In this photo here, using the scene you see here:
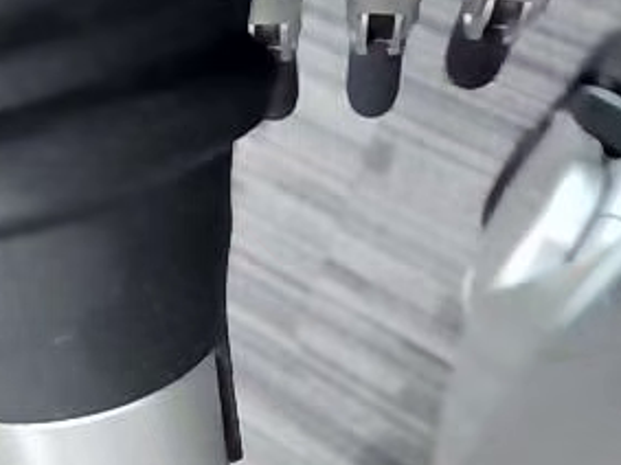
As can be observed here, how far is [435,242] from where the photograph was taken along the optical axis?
0.632m

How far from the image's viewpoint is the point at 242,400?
754 millimetres

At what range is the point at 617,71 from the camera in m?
0.548

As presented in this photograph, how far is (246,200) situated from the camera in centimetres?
70.2

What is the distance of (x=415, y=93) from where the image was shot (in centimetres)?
61.2

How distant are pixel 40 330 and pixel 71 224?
0.035 feet

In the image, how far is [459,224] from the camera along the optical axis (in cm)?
61.9

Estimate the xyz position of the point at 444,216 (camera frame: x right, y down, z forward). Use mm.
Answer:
(121, -15, 623)

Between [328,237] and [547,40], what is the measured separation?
26.3 cm

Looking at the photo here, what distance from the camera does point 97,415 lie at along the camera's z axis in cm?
6.3

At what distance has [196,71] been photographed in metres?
0.058

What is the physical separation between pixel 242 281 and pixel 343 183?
16.3cm

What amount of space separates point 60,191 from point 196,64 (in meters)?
0.016

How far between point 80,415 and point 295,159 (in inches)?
24.20

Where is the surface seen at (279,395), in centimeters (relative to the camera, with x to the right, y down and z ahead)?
(-3.6, 18.2, 73.3)

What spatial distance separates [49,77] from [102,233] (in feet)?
0.044

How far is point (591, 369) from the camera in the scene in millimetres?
157

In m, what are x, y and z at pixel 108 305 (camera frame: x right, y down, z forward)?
(-0.019, 0.007, 0.059)
